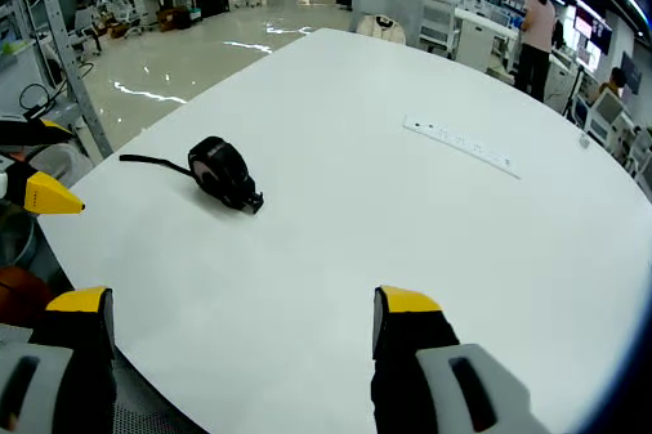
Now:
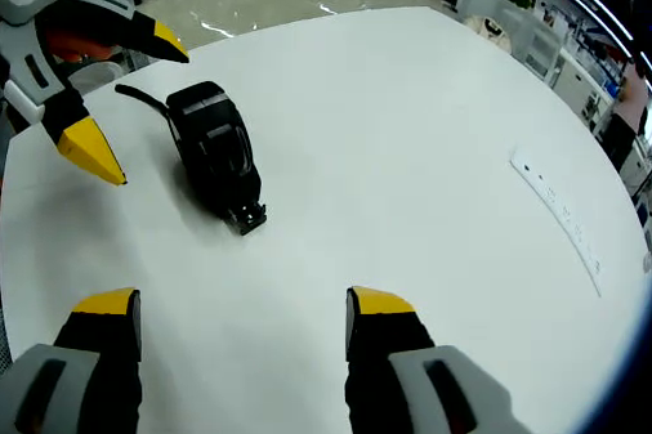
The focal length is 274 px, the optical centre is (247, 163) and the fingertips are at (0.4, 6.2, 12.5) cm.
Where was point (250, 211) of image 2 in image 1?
[253, 199]
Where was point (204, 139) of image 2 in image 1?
[225, 166]
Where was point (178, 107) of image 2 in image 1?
[203, 153]
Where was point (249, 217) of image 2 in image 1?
[254, 202]
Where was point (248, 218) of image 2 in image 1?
[254, 203]
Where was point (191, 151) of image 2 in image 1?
[218, 176]
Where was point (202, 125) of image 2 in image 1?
[222, 159]
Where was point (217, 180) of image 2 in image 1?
[234, 188]
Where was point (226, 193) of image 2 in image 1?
[237, 195]
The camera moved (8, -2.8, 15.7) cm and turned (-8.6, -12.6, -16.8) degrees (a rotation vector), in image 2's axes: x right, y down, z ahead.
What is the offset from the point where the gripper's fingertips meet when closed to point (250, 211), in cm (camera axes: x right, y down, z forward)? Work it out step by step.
Match in image 1: (253, 199)
Lens distortion: small
With the camera's turn undone = (253, 199) rotated by (8.6, 12.6, 16.8) degrees = (309, 168)
Parallax in x = 309 - 250 = 59 px
Pixels from centre = 309 - 247 = 62 px
Depth = (focal length × move right - pixels from centre × move ahead) / parallax = (274 × 8 - 62 × 15.7) / 59 = (2192 - 973.4) / 59 = 1218.6 / 59 = 20.7 cm
Right of the camera = (x - centre x) × depth / focal length = (250 - 247) × 20.7 / 274 = 0.2 cm
Down from the camera = (y - centre y) × depth / focal length = (211 - 163) × 20.7 / 274 = 3.6 cm
Offset = (right, down, depth) - fingertips = (0.2, 3.6, 20.7) - (0.4, 6.2, 12.5) = (-0.2, -2.6, 8.2) cm
Between the fingers? no
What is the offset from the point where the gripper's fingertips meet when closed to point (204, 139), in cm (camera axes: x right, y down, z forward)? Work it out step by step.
Match in image 1: (225, 166)
Lens distortion: small
With the camera's turn undone = (225, 166) rotated by (8.6, 12.6, 16.8) degrees = (291, 127)
Parallax in x = 291 - 204 = 87 px
Pixels from centre = 291 - 247 = 44 px
Depth = (focal length × move right - pixels from centre × move ahead) / parallax = (274 × 8 - 44 × 15.7) / 87 = (2192 - 690.8) / 87 = 1501.2 / 87 = 17.3 cm
Right of the camera = (x - centre x) × depth / focal length = (204 - 247) × 17.3 / 274 = -2.7 cm
Down from the camera = (y - centre y) × depth / focal length = (139 - 163) × 17.3 / 274 = -1.5 cm
Offset = (right, down, depth) - fingertips = (-2.7, -1.5, 17.3) - (0.4, 6.2, 12.5) = (-3.1, -7.7, 4.8) cm
Between the fingers? no
